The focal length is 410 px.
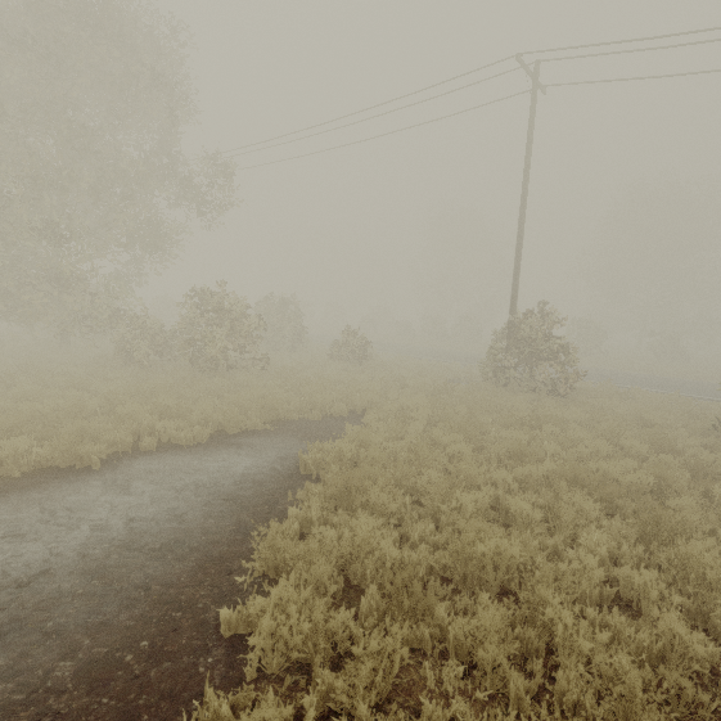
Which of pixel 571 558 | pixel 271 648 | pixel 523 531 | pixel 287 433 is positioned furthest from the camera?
pixel 287 433

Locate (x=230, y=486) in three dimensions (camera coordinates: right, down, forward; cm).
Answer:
(-226, 219, 726)

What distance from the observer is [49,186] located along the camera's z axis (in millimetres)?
14144

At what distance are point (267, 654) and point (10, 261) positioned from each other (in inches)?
700

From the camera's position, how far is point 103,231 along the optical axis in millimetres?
22338

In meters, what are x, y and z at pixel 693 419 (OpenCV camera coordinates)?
(10.98, 1.94, 13.32)

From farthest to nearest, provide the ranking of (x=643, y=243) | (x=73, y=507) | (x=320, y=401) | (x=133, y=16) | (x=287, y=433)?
(x=643, y=243) → (x=133, y=16) → (x=320, y=401) → (x=287, y=433) → (x=73, y=507)

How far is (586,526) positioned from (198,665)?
16.5 ft

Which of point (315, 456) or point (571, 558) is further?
point (315, 456)

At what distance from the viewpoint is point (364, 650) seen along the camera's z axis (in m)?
3.41

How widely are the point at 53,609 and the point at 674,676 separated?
5794 millimetres

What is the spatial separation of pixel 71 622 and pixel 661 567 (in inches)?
266

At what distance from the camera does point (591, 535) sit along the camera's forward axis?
5.40 m

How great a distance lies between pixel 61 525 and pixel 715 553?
8.42 meters

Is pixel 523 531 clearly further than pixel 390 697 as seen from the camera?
Yes

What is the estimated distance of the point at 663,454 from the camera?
8.62 m

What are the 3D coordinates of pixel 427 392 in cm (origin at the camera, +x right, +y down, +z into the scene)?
(246, 117, 1501)

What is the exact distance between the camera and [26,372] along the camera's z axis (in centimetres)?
1291

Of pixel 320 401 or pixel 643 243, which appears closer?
pixel 320 401

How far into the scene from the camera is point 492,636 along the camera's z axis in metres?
3.68

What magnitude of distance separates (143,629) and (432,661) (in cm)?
278

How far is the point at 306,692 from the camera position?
348 centimetres

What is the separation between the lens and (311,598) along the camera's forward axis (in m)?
4.18
